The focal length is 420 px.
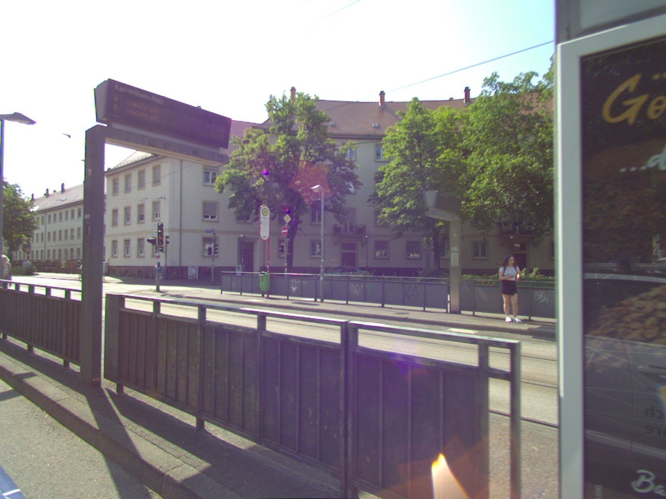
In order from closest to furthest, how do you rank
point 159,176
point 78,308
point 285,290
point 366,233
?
point 78,308
point 285,290
point 159,176
point 366,233

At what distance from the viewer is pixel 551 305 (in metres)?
10.5

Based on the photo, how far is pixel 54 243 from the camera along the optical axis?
66694 millimetres

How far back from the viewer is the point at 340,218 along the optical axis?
3352cm

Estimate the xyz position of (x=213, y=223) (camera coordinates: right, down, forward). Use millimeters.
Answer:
(-10323, -2152, 35317)

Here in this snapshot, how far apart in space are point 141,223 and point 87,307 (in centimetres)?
2484

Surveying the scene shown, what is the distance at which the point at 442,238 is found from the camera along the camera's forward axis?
3559 cm

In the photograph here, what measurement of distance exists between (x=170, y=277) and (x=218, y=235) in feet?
17.2

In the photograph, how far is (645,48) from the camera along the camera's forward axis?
1480 mm

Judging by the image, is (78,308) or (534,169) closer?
(78,308)

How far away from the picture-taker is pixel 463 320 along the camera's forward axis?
965 centimetres

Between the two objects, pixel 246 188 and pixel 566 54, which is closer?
pixel 566 54

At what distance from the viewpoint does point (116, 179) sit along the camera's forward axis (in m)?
39.5

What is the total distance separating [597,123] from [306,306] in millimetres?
11452

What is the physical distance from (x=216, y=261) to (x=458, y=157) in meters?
21.7

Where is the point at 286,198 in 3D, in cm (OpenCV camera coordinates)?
(-347, -367, 3038)

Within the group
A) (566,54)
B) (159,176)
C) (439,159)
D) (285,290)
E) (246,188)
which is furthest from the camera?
(159,176)

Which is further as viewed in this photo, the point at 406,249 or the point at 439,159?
the point at 406,249

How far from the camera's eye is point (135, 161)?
3664 centimetres

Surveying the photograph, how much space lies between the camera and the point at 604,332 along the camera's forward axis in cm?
814

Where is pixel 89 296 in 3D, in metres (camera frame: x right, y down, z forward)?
(-10.75, 2.01, 17.74)

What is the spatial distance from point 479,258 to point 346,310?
3017 centimetres

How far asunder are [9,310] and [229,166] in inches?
1067
